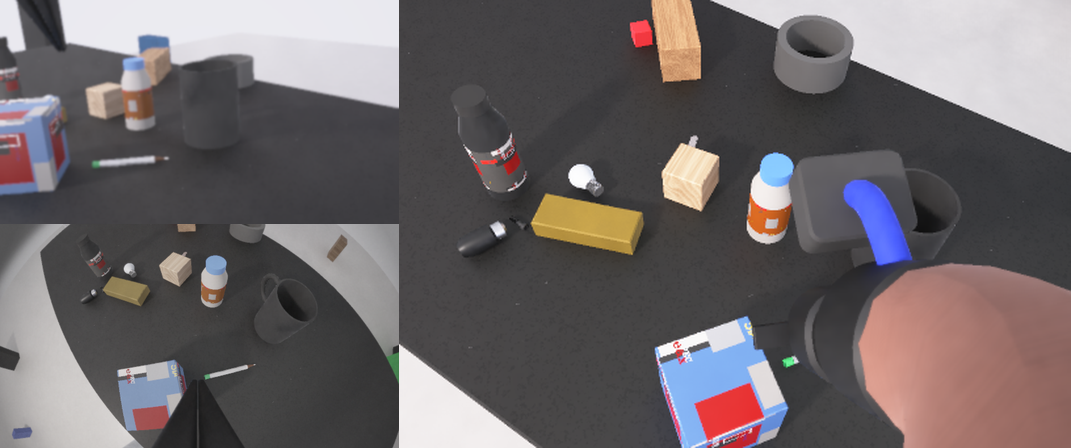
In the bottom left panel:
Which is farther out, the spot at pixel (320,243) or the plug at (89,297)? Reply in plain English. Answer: Of the spot at pixel (320,243) and the plug at (89,297), the camera is farther from the spot at pixel (320,243).
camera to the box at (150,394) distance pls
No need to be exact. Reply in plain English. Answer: Relative to the camera, the box at (150,394) sits at a depth of 17 cm.
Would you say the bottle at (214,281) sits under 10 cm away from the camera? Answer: no
